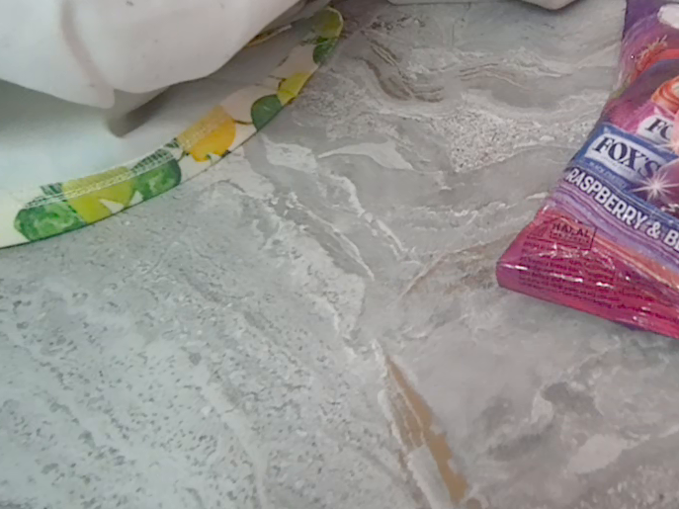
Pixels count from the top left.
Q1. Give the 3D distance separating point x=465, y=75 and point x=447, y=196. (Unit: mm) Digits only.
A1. 68

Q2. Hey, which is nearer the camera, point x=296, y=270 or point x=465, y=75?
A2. point x=296, y=270

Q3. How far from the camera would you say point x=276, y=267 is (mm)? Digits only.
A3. 246

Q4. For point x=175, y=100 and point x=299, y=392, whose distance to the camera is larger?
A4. point x=175, y=100

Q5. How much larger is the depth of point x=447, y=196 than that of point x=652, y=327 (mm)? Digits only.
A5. 67

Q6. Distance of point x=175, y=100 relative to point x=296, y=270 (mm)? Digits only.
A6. 82

